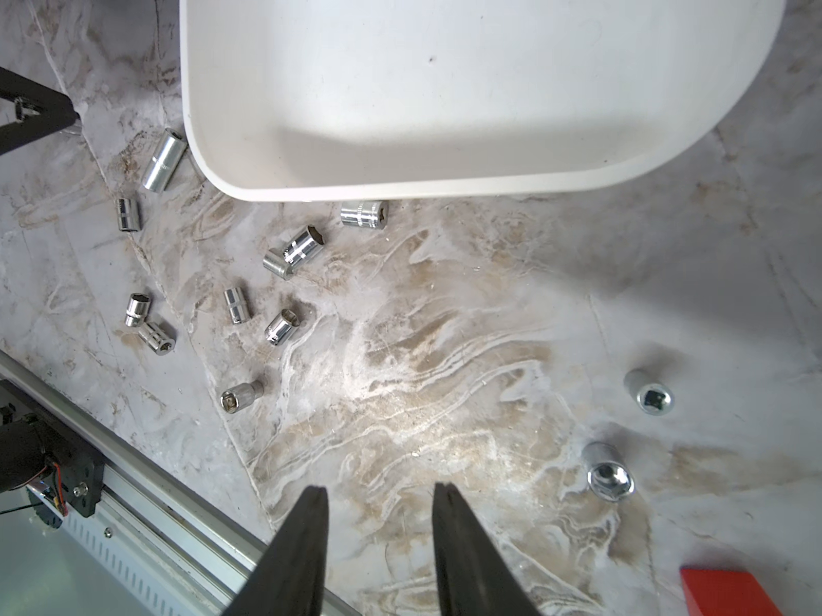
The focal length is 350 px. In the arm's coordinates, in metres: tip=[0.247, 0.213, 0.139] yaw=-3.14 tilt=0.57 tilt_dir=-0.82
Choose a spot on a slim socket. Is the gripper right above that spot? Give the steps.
Slim socket: pixel (284, 324)
Spot straight below the gripper: (467, 385)
Gap right in the picture ≈ -0.121 m
Gap up in the picture ≈ 0.030 m
Picture right, in the arm's axes = (cos(yaw), sin(yaw)) = (cos(-3.14), sin(-3.14)) = (-1.000, -0.002)
Picture up, in the arm's axes = (-sin(yaw), cos(yaw)) = (0.002, -1.000)
Move = gap right × picture right + gap up × picture up = -0.121 × (-1.000, -0.002) + 0.030 × (0.002, -1.000) = (0.121, -0.030) m
Goal = tip + move = (0.247, 0.213) + (0.121, -0.030) = (0.368, 0.183) m
Distance to move = √(0.121² + (-0.030)²) = 0.125 m
Lined up (within 0.02 m)? 0.125 ≥ 0.02, so no
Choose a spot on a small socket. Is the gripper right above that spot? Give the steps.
Small socket: pixel (161, 343)
Spot straight below the gripper: (467, 385)
Gap right in the picture ≈ -0.251 m
Gap up in the picture ≈ 0.008 m
Picture right, in the arm's axes = (cos(yaw), sin(yaw)) = (cos(-3.14), sin(-3.14)) = (-1.000, -0.002)
Picture up, in the arm's axes = (-sin(yaw), cos(yaw)) = (0.002, -1.000)
Move = gap right × picture right + gap up × picture up = -0.251 × (-1.000, -0.002) + 0.008 × (0.002, -1.000) = (0.251, -0.007) m
Goal = tip + move = (0.247, 0.213) + (0.251, -0.007) = (0.498, 0.206) m
Distance to move = √(0.251² + (-0.007)²) = 0.251 m
Lined up (within 0.02 m)? 0.251 ≥ 0.02, so no
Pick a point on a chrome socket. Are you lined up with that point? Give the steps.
Chrome socket: pixel (171, 148)
Spot straight below the gripper: (467, 385)
Gap right in the picture ≈ -0.225 m
Gap up in the picture ≈ 0.153 m
Picture right, in the arm's axes = (cos(yaw), sin(yaw)) = (cos(-3.14), sin(-3.14)) = (-1.000, -0.002)
Picture up, in the arm's axes = (-sin(yaw), cos(yaw)) = (0.002, -1.000)
Move = gap right × picture right + gap up × picture up = -0.225 × (-1.000, -0.002) + 0.153 × (0.002, -1.000) = (0.225, -0.153) m
Goal = tip + move = (0.247, 0.213) + (0.225, -0.153) = (0.472, 0.060) m
Distance to move = √(0.225² + (-0.153)²) = 0.272 m
Lined up (within 0.02 m)? 0.272 ≥ 0.02, so no
